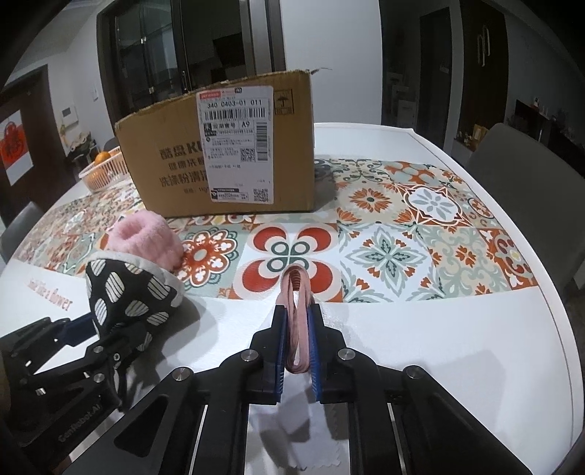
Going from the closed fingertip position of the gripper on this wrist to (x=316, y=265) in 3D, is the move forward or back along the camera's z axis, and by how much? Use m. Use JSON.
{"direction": "forward", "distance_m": 0.064}

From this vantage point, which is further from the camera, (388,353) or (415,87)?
(415,87)

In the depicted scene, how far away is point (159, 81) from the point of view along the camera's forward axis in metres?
1.117

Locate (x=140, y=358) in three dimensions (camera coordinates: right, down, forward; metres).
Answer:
(-0.124, 0.085, 0.133)

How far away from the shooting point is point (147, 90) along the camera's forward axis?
115.0 cm

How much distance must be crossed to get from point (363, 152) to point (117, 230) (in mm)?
413

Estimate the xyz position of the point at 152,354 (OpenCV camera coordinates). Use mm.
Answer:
(-112, 81, 137)

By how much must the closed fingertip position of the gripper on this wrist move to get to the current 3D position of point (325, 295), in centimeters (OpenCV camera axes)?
(2.2, -0.3, 4.1)

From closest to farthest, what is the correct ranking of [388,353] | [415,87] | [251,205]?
[388,353]
[251,205]
[415,87]

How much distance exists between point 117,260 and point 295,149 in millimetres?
174

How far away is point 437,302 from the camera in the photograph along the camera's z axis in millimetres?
154

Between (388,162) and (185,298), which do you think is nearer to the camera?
(185,298)

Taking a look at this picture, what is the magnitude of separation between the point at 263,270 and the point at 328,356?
12.6cm

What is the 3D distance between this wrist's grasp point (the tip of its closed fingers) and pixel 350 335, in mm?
45

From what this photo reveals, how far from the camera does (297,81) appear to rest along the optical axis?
149 millimetres

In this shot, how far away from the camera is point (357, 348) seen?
13.7cm

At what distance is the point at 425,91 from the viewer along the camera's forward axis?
86.14 inches

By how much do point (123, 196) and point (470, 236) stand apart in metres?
0.604

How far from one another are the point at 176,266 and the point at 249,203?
10.4 centimetres

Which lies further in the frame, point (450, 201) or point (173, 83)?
point (173, 83)

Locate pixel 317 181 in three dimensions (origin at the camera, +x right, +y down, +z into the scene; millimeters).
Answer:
(31, -98, 302)

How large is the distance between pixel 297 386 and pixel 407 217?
20.8 cm

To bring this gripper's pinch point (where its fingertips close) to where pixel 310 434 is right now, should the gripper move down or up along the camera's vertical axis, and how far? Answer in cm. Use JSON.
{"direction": "down", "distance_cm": 6.9}

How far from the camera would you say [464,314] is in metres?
0.141

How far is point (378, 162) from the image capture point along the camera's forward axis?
13.71 inches

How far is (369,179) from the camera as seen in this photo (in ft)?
0.988

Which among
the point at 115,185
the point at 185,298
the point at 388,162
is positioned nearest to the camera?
the point at 185,298
